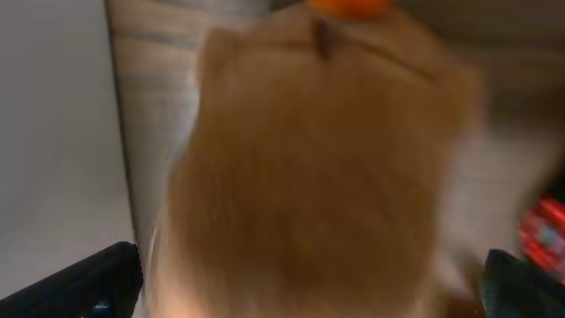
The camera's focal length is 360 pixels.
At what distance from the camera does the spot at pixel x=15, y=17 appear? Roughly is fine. about 99mm
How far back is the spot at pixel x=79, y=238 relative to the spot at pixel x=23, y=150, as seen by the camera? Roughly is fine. about 27mm
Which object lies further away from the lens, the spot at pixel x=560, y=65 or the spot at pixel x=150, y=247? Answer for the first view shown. the spot at pixel x=150, y=247
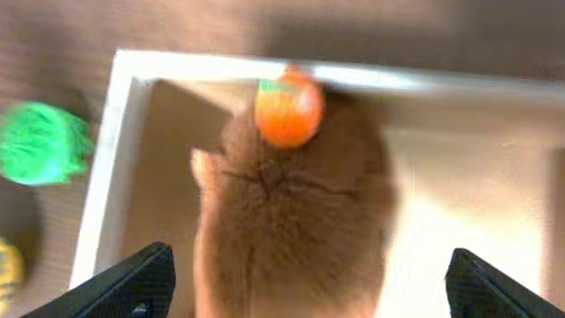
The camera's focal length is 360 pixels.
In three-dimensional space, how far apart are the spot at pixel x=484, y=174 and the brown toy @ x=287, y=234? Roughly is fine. about 131mm
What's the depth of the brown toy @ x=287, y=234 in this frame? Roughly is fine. about 111mm
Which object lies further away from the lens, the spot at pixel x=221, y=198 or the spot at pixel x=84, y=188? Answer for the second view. the spot at pixel x=84, y=188
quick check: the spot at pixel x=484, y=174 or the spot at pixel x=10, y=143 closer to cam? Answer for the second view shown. the spot at pixel x=484, y=174
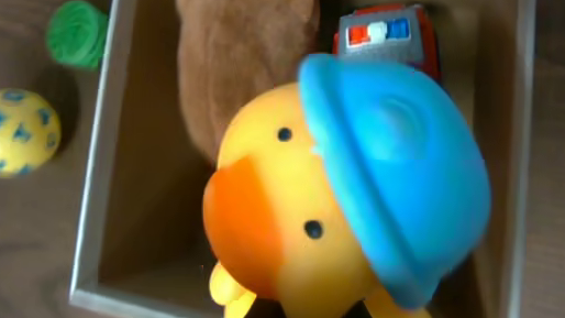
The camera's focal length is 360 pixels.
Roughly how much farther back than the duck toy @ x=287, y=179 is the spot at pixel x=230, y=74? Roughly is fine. about 78mm
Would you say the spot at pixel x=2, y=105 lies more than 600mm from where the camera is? no
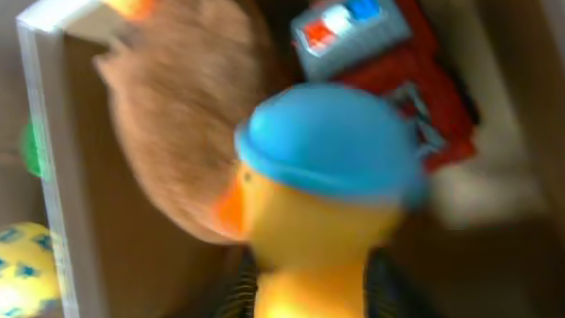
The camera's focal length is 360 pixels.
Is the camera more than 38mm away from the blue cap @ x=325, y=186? yes
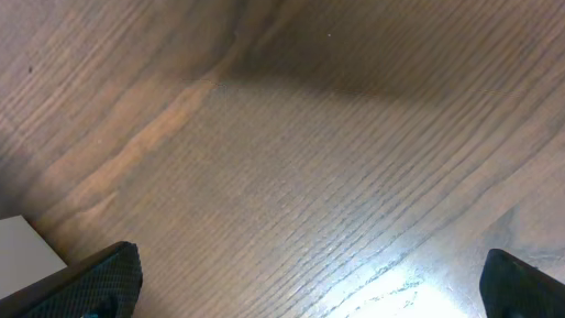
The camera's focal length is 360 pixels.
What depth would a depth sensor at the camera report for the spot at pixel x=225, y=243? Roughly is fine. about 246mm
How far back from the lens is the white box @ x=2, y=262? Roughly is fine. about 243mm
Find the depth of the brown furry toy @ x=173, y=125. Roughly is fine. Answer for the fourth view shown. about 126mm
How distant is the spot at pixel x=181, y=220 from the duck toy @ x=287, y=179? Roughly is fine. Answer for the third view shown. about 174mm
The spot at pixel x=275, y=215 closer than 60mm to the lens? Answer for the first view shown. no
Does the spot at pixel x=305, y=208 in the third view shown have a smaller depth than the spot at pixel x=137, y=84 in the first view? yes
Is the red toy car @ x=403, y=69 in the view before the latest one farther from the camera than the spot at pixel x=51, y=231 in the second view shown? no
